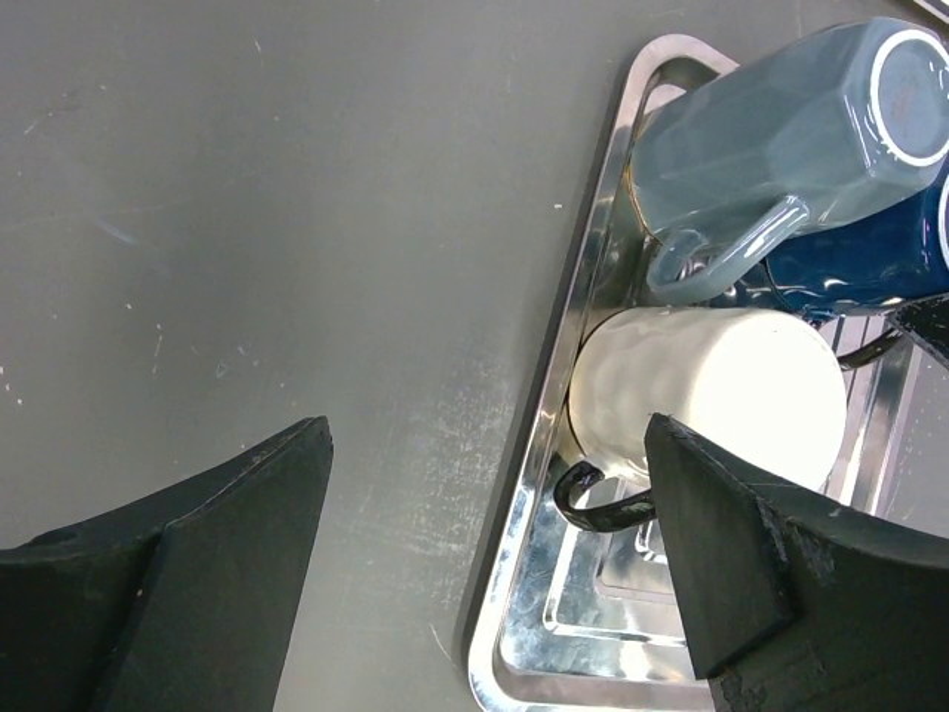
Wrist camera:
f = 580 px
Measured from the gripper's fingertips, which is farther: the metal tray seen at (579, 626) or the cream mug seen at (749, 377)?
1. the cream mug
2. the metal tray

2.

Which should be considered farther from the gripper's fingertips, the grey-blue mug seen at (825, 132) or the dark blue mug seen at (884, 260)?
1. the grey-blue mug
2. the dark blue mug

2.

